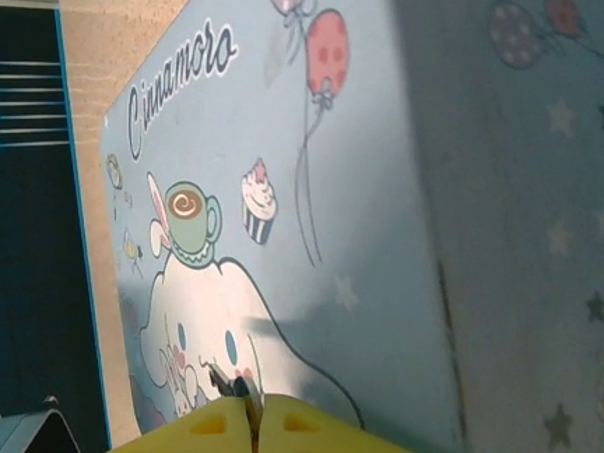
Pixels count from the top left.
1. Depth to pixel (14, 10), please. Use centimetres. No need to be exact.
Estimated at 70 centimetres.
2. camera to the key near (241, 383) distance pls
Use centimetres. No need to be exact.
The camera is 12 centimetres from the key near (241, 383).
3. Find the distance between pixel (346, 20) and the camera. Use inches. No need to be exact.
The depth is 3 inches.
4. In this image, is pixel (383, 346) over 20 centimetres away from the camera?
Nope.
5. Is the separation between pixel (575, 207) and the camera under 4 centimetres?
Nope.
